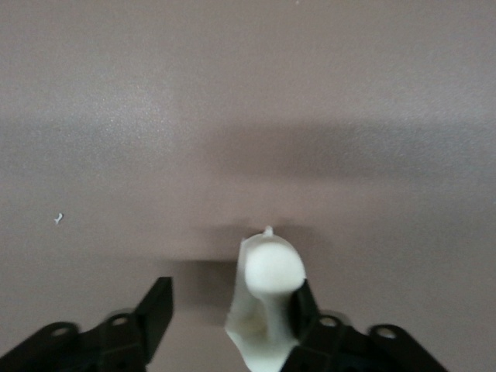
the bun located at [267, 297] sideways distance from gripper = 18 mm right
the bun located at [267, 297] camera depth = 137 mm
